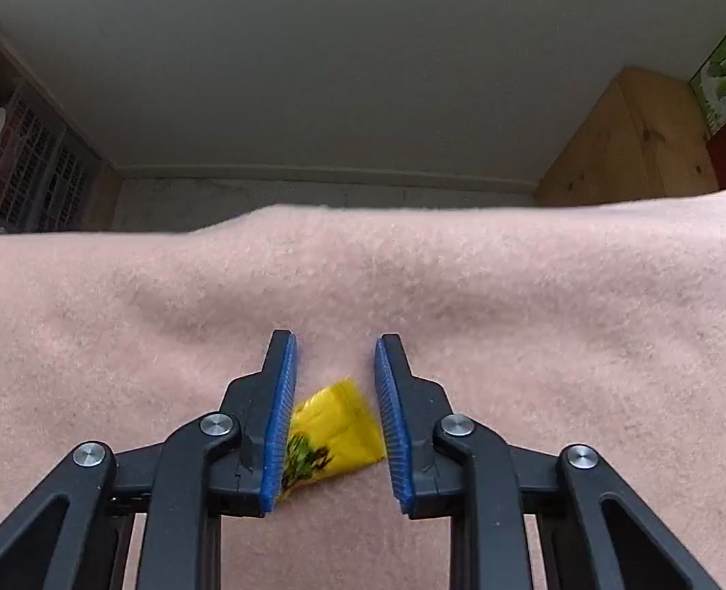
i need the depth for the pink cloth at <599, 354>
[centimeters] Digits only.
13.2
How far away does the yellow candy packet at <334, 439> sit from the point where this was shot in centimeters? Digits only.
12.0
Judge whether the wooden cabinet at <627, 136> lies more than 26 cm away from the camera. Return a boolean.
true
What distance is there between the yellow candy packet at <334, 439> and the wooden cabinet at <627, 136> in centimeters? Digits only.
59.9
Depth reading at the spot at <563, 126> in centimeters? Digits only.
61.8
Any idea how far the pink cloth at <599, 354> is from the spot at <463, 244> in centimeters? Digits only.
6.5
